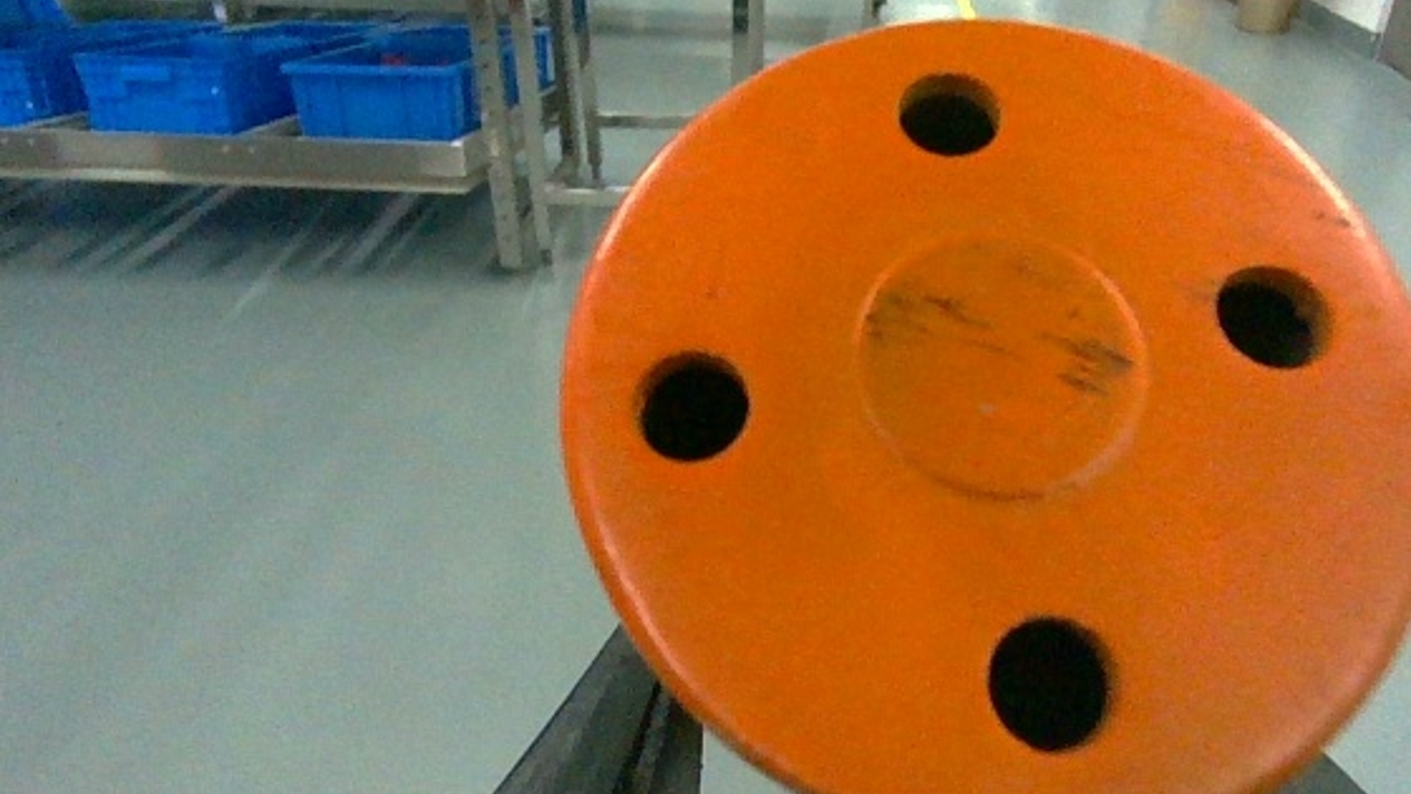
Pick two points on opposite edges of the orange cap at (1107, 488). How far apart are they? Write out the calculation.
True size ~ 6.5 cm
Opposite edges: (605, 238), (1399, 634)
Size in pixels = sqrt((1399 - 605)**2 + (634 - 238)**2) = 887 px
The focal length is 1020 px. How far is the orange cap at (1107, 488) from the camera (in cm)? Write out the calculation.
Depth = focal length * true size / size in pixels = 1020 * 6.5 / 887 = 7.5 cm
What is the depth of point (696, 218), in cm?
8.3
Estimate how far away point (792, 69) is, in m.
0.084
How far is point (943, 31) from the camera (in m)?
0.084
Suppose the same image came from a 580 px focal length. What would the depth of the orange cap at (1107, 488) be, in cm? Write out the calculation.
Depth = focal length * true size / size in pixels = 580 * 6.5 / 887 = 4.3 cm
